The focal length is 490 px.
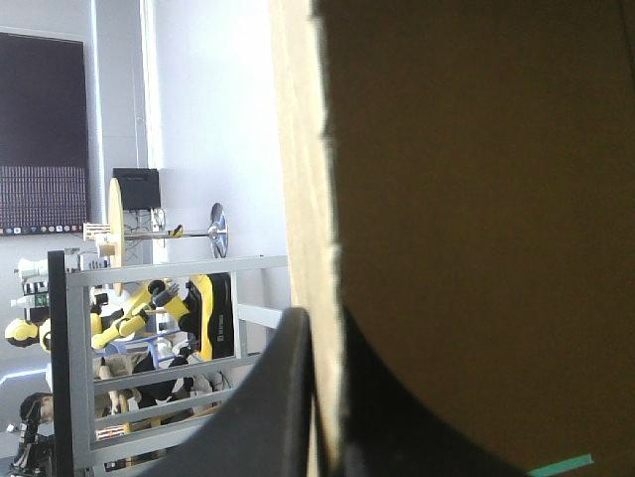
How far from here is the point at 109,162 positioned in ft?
13.048

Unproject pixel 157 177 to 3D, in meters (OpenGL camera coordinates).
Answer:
(-1.266, 0.298, -3.990)

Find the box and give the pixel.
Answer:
[475,198]

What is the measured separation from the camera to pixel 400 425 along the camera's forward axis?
0.228ft

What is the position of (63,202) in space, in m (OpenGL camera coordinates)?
(-1.927, 0.091, -3.810)

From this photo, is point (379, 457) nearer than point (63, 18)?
Yes

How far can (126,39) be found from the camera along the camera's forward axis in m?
4.091

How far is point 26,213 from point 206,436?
165.10 inches

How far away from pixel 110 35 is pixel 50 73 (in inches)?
22.49

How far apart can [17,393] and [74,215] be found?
4.296 feet

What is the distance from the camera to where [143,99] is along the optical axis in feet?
13.601

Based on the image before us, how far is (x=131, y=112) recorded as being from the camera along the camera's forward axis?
4.082 metres

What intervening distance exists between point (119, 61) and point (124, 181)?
1025 millimetres

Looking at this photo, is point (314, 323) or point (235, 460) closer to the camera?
point (235, 460)

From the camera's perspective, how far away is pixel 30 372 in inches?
135.13

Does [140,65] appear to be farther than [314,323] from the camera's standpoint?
Yes

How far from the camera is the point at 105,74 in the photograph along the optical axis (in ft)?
13.126

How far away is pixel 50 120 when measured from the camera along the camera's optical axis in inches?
149.36
